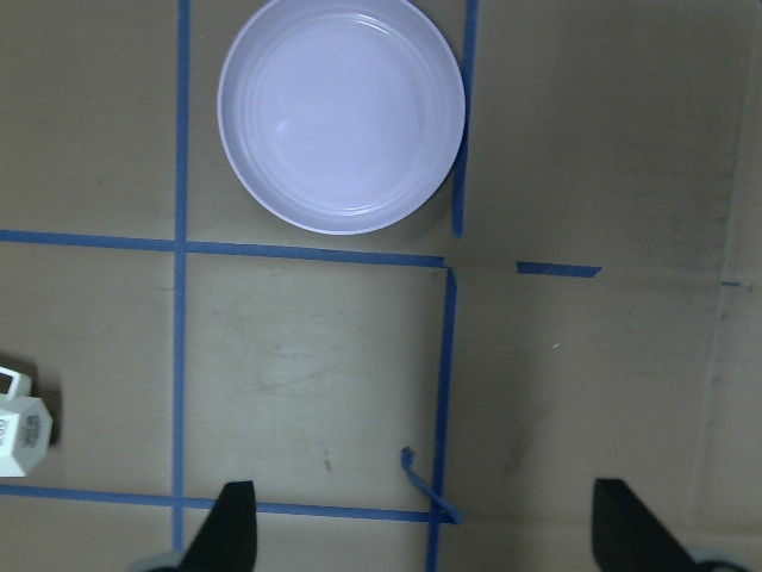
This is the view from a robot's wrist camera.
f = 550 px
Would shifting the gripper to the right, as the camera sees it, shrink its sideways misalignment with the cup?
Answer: No.
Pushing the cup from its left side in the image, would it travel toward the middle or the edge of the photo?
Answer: The middle.
